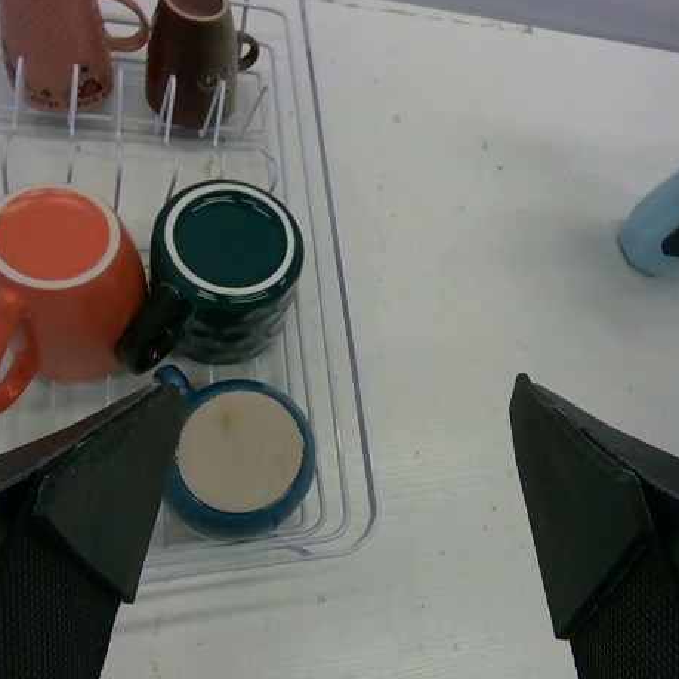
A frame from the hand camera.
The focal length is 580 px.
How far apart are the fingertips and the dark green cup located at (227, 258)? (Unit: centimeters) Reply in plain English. The dark green cup located at (227, 258) lies roughly 17.9 centimeters from the fingertips.
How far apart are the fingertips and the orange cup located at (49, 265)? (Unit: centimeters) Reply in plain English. The orange cup located at (49, 265) lies roughly 17.9 centimeters from the fingertips.
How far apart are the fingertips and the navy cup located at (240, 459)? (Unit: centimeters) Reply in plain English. The navy cup located at (240, 459) lies roughly 15.3 centimeters from the fingertips.
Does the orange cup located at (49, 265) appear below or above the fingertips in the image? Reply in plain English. The orange cup located at (49, 265) appears above the fingertips in the image.
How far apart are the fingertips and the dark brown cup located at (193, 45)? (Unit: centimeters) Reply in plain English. The dark brown cup located at (193, 45) lies roughly 32.5 centimeters from the fingertips.
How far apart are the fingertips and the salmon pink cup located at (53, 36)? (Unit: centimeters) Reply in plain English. The salmon pink cup located at (53, 36) lies roughly 34.8 centimeters from the fingertips.
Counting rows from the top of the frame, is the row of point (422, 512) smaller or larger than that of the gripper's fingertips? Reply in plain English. The row number is larger for point (422, 512).
